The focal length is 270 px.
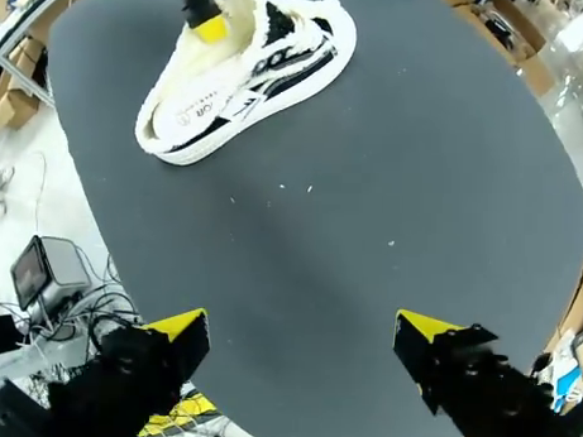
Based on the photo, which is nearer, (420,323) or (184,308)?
(420,323)

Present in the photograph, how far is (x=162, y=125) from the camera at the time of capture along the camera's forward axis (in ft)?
0.673

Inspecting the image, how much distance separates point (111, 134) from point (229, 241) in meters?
0.204

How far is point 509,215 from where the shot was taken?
26.2cm

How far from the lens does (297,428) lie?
0.217m

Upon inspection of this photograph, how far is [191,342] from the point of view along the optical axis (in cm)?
8.5

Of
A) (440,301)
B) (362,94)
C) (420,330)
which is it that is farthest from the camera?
(362,94)

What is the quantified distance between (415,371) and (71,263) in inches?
45.19

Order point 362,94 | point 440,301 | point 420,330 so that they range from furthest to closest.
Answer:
point 362,94 → point 440,301 → point 420,330

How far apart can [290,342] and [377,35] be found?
1.302 ft

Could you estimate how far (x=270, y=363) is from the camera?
22.9cm

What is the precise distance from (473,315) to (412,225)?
13.8cm

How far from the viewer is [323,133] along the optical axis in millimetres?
265

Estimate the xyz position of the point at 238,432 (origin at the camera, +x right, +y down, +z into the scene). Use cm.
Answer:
(-23.8, 93.8, 86.5)

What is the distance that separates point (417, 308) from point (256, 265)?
17.0 centimetres

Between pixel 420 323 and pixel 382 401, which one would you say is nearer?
pixel 420 323

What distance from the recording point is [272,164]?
0.257 metres

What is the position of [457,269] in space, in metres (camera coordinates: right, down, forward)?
(0.183, 0.058, 0.249)

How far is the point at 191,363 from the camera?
0.084 m

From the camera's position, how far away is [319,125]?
0.874 ft

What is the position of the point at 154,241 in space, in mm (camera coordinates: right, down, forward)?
(-138, 24, 242)

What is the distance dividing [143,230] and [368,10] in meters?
0.432
